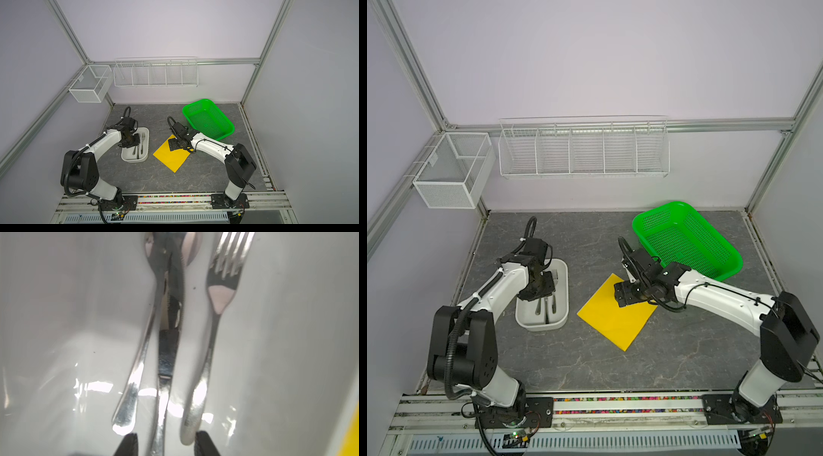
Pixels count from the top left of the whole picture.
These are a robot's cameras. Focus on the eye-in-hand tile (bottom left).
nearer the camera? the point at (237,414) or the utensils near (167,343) Pretty sure it's the utensils near (167,343).
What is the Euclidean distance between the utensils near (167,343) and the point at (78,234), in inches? I'd say 3.6 in.
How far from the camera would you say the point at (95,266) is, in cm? 12.6 cm.
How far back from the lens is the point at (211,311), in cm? Roughly 14.6 cm.
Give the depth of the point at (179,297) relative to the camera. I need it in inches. Maybe 5.4 in.
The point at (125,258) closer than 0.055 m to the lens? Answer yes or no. no
